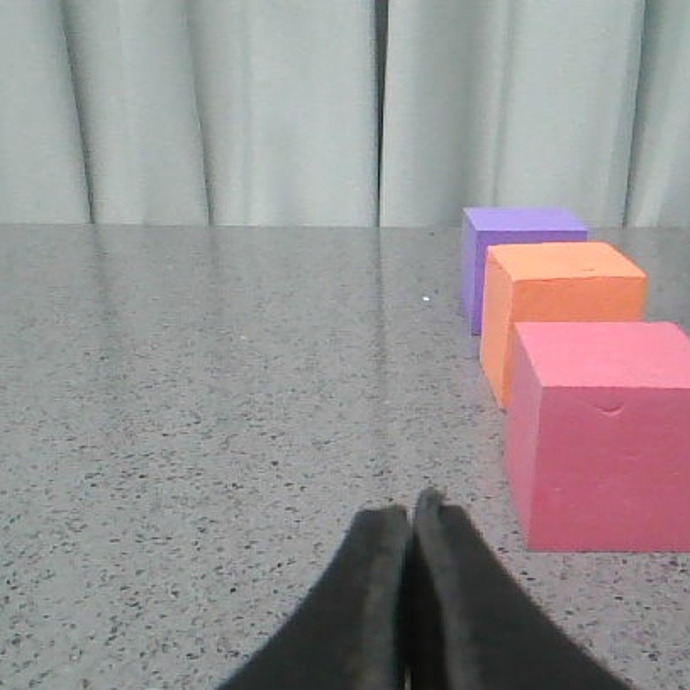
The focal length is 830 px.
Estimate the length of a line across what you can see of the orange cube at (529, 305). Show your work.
Actual size ≈ 7.4 cm
Edges: (482, 336), (615, 250)
Size in pixels = √((615 - 482)² + (336 - 250)²) = 158 px
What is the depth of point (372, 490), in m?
0.309
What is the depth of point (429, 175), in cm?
69.8
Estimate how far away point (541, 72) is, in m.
0.666
